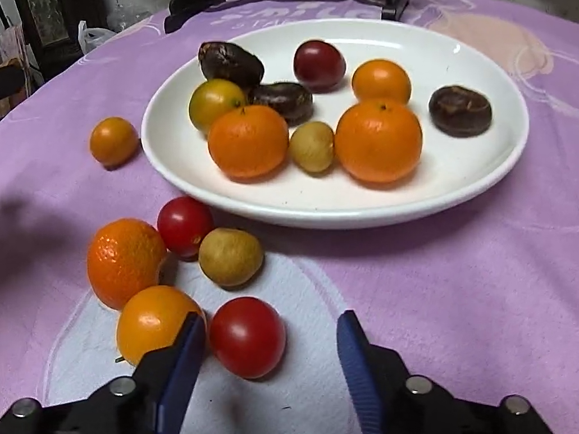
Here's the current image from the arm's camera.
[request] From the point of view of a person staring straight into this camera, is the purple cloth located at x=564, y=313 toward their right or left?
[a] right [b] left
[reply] b
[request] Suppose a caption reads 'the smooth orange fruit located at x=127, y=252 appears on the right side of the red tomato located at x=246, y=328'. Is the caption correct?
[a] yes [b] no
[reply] b
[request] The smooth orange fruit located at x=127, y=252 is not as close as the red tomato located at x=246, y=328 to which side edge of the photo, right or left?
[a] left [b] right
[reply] b
